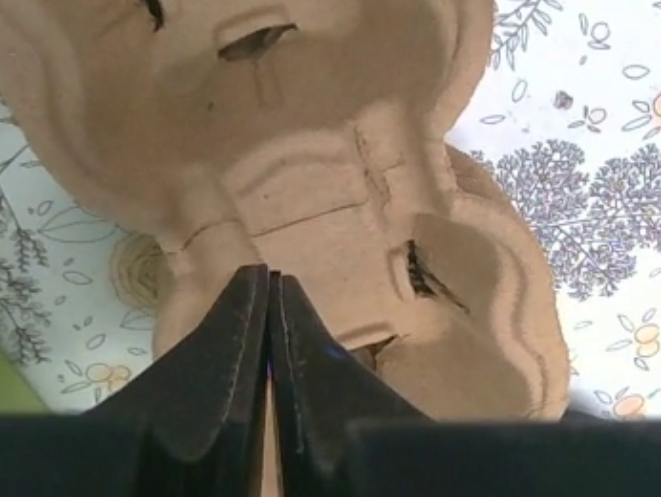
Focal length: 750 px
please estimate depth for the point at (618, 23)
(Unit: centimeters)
23.7 cm.
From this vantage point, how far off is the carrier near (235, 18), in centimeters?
18.9 cm.
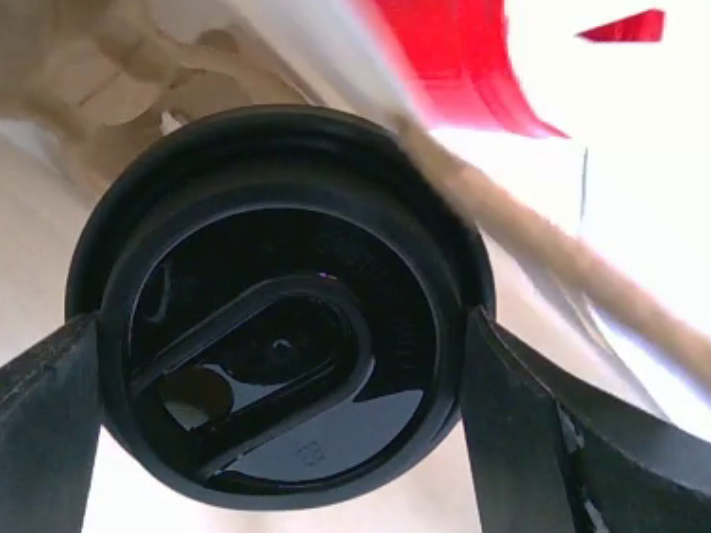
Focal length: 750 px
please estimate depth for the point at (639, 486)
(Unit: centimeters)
7.6 cm.
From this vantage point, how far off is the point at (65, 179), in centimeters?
32.4 cm.
